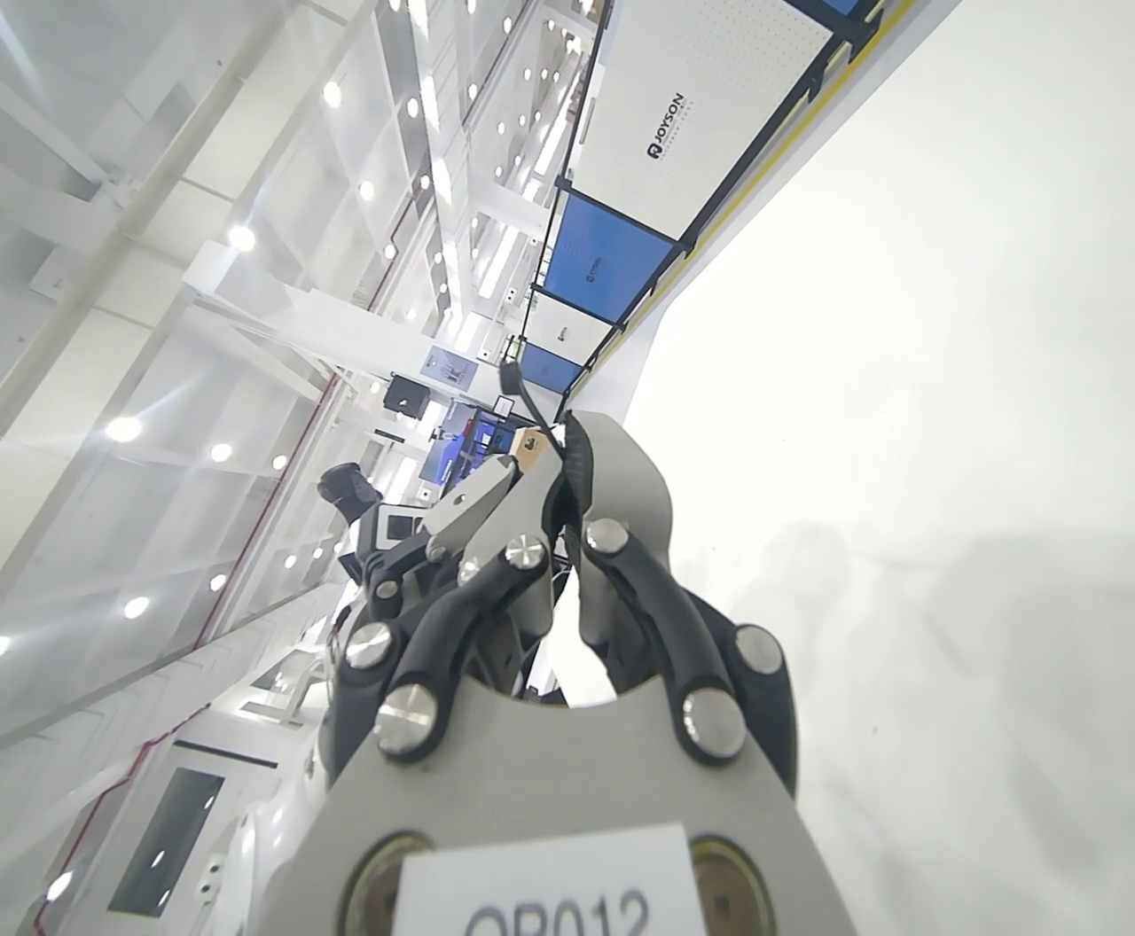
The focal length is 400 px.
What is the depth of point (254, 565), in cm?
505.0
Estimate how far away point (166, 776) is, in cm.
426.6
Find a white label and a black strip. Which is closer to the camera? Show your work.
White label: pixel (628, 882), depth ≈ 4.7 cm
Black strip: pixel (191, 745), depth ≈ 447.0 cm
Compare the depths: 4.7 < 447.0
Closer to the camera: white label
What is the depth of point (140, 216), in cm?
291.5
